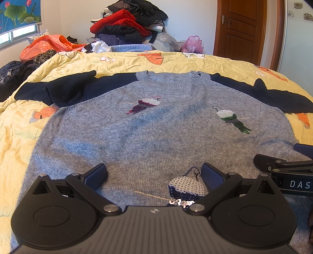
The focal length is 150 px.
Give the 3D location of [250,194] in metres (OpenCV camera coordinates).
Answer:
(0.051, 0.034, 0.060)

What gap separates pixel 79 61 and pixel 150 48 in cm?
40.6

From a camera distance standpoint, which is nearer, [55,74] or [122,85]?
[122,85]

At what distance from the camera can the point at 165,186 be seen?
0.412ft

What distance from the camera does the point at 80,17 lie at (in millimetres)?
1667

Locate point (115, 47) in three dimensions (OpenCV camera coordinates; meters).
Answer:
(-0.222, -0.480, 0.736)

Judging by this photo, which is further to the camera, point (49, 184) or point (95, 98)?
point (95, 98)

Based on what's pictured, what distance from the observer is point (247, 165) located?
0.138 meters

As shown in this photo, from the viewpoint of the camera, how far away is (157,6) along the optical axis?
157.4cm

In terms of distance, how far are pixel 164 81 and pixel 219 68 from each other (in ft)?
0.782

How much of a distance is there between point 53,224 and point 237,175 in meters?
0.108

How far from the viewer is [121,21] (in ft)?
3.917

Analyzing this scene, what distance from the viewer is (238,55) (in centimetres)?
183.9

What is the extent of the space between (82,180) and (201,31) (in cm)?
237.2

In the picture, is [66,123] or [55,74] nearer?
[66,123]

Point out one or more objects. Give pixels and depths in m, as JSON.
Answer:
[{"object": "sweater", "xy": [156, 127], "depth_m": 0.187}]

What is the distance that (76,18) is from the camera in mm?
1680

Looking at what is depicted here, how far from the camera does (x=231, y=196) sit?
0.236 ft
